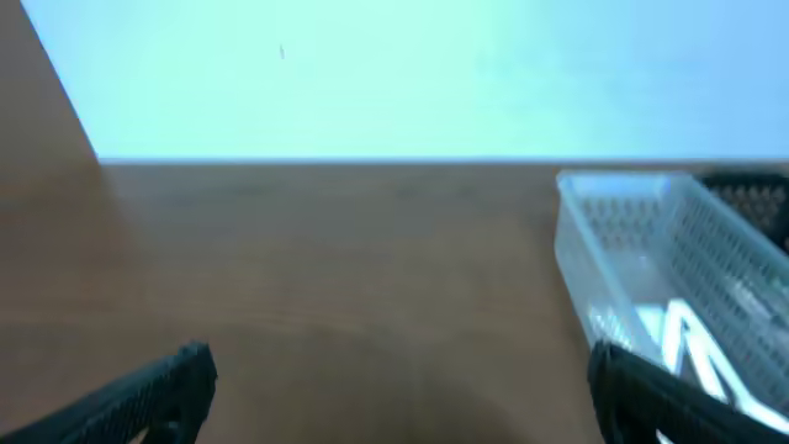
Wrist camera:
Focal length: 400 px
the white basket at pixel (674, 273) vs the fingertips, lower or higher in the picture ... higher
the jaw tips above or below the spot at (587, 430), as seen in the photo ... above
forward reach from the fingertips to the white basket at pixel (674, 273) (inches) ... 10
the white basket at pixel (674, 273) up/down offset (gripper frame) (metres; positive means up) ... -0.14
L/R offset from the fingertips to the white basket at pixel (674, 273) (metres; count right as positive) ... 0.27
